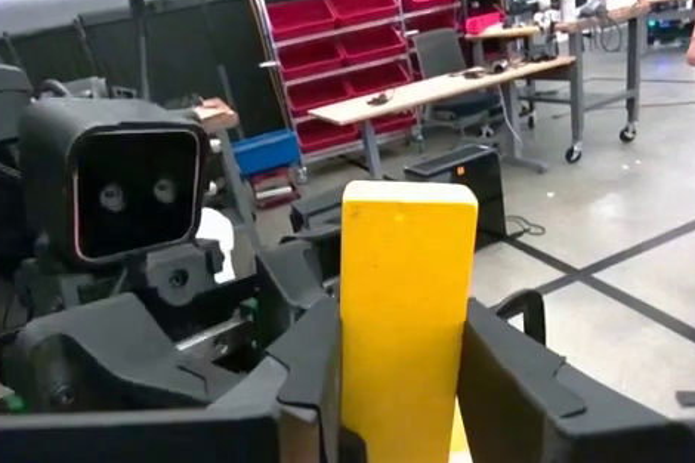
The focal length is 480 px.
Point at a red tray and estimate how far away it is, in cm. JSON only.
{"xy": [300, 18], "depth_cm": 407.8}
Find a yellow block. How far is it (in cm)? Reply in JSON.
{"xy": [408, 219], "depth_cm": 8.3}
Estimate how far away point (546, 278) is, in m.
2.25
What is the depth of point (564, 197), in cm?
302.1
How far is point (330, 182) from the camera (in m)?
3.96
